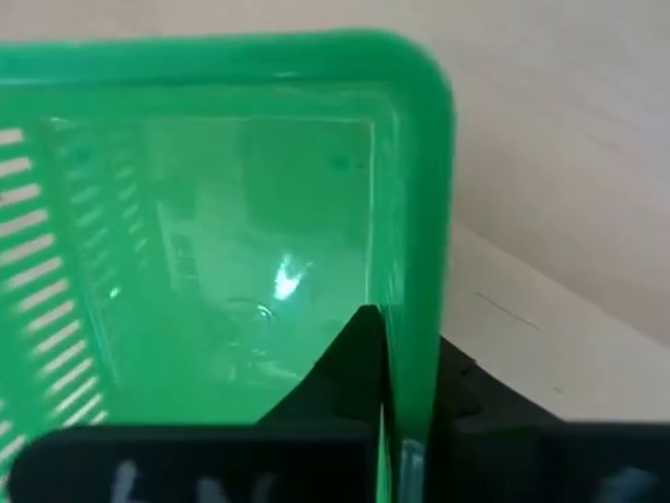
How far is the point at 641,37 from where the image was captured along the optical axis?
0.135m

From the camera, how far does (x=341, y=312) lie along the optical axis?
0.170m

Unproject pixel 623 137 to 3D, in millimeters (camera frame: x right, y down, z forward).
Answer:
(91, -36, 140)

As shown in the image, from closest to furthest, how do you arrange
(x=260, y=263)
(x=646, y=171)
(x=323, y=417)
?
(x=323, y=417), (x=646, y=171), (x=260, y=263)

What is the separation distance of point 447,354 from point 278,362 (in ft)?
0.377

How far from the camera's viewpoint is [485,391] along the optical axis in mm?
64

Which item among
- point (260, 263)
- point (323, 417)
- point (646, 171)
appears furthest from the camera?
point (260, 263)

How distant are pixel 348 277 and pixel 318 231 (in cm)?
2.0

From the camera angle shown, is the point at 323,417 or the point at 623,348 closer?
the point at 323,417

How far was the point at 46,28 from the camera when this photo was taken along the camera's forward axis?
7.75 inches

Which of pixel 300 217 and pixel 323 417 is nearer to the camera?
pixel 323 417

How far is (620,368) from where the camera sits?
151 mm

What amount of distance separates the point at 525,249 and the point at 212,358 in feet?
0.423

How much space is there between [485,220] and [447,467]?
10.7 centimetres

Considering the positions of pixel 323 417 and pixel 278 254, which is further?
pixel 278 254

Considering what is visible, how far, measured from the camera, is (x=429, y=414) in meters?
0.071

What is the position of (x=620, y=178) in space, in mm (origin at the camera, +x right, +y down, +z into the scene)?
(92, -24, 142)

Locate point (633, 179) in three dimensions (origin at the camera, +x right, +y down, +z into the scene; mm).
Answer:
(95, -23, 141)

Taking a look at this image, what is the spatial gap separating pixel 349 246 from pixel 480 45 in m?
0.081

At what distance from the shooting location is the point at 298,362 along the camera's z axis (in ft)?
0.585

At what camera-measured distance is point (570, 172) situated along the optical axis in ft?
0.479

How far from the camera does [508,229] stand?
15.4cm

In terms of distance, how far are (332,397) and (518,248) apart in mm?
114
